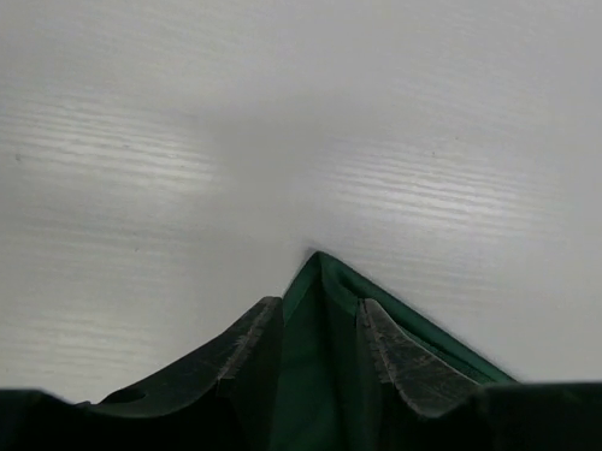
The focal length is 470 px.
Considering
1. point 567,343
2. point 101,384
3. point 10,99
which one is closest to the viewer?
point 10,99

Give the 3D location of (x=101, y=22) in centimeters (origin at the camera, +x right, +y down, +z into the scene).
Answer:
(-7.9, -8.1, 19.8)

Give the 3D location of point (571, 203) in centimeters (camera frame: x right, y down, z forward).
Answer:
(14.2, -1.2, 23.8)

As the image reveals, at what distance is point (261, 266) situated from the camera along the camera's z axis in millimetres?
223

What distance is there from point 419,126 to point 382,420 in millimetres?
183

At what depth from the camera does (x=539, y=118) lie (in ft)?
0.748

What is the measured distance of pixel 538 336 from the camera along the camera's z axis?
247 mm

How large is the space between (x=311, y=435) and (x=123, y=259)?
125 millimetres

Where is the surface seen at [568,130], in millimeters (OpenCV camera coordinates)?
(136, -48, 231)

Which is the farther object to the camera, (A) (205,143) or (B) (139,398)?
(A) (205,143)

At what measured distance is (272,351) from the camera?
120 millimetres

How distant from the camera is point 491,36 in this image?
0.715ft

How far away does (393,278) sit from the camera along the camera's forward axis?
23.2 centimetres

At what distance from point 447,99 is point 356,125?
45 mm

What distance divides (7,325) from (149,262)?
66mm

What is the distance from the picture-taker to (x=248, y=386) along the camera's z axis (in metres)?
0.088

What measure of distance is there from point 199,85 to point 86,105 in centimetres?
4.6

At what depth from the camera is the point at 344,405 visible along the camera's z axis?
0.227m

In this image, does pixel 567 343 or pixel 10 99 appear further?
pixel 567 343

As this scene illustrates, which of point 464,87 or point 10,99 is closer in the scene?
point 10,99

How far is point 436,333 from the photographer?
0.769ft

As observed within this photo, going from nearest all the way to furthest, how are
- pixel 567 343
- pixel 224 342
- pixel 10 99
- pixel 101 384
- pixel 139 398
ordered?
pixel 139 398 < pixel 224 342 < pixel 10 99 < pixel 101 384 < pixel 567 343

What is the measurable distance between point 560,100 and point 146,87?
19.4cm
